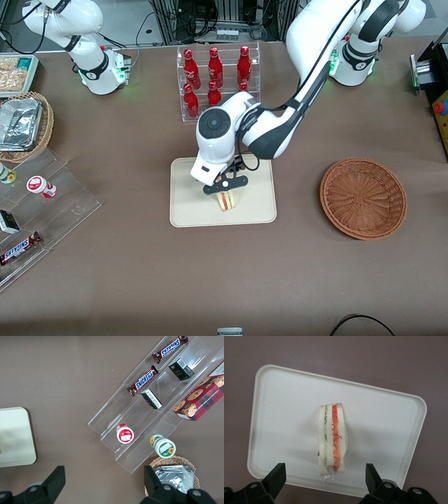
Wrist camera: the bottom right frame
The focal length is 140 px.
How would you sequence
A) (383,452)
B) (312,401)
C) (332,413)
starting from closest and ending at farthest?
(332,413)
(312,401)
(383,452)

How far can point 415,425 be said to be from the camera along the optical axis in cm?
31.3

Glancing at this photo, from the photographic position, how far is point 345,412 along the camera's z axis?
306 mm

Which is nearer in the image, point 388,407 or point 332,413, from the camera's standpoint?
point 332,413

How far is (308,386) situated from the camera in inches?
11.70

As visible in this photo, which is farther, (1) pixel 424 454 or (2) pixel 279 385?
(1) pixel 424 454

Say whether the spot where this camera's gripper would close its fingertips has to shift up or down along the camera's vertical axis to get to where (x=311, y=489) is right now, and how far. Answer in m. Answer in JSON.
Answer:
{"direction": "down", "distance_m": 0.119}

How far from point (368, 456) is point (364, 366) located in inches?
8.06

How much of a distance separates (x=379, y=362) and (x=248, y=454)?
36.3 centimetres

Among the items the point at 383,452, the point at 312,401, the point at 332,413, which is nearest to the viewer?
the point at 332,413

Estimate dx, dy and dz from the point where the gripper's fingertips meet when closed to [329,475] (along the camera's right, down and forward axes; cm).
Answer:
(-0.3, 5.3, 10.4)

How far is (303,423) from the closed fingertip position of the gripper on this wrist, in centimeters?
16.8

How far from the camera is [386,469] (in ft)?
1.08

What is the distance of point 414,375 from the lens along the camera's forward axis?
0.29 metres

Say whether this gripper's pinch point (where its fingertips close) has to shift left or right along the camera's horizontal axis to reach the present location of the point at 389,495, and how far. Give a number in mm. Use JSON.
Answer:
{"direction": "right", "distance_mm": 49}

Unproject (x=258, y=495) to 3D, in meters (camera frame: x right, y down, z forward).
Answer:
(-0.054, 0.051, 0.093)

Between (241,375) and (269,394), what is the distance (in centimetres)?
7.3

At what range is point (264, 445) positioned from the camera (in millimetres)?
319

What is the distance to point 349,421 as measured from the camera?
12.21 inches

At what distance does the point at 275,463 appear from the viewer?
32.7cm

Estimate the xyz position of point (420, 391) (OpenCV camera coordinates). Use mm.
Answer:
(186, -67, 301)

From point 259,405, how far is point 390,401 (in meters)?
0.29

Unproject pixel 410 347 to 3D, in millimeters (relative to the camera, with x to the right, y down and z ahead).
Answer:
(156, -158, 285)

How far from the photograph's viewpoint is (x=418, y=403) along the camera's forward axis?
1.000ft

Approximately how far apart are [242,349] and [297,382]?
5.18 inches

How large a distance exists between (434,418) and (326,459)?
26.4 cm

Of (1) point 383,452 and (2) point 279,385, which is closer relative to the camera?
(2) point 279,385
